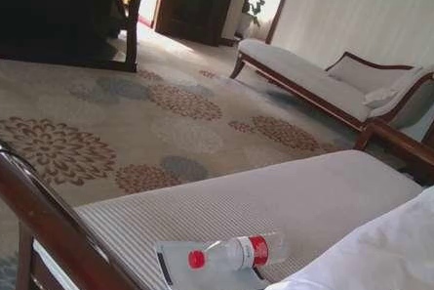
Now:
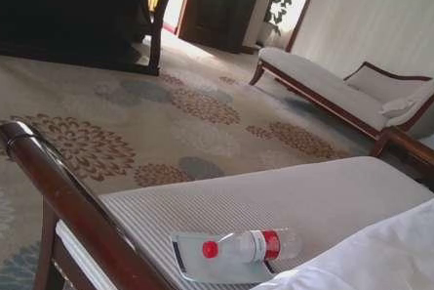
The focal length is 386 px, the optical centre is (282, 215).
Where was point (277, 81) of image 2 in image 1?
[258, 74]
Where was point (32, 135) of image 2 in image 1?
[1, 149]
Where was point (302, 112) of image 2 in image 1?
[285, 105]
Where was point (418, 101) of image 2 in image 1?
[401, 90]
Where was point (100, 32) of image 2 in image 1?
[73, 28]
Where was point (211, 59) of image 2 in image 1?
[189, 52]
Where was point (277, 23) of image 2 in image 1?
[256, 14]
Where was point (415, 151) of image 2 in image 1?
[400, 143]
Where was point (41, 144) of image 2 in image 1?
[11, 158]
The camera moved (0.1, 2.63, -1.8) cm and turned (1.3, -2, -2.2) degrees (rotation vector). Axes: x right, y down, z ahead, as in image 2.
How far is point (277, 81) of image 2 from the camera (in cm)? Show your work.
In image 1: (258, 74)
Lens distortion: small
With the camera's turn undone = (258, 74) rotated by (-1.3, 2, 2.2) degrees = (277, 83)
Shift in y = 83 - 81 = 2 px, too small to triangulate
Estimated depth: about 430.1 cm
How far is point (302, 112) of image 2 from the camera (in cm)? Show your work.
In image 1: (285, 105)
Lens distortion: small
With the camera's turn undone = (285, 105) rotated by (-1.3, 2, 2.2) degrees = (302, 115)
Shift in y = 115 - 112 = 3 px, too small to triangulate
Estimated depth: about 370.1 cm
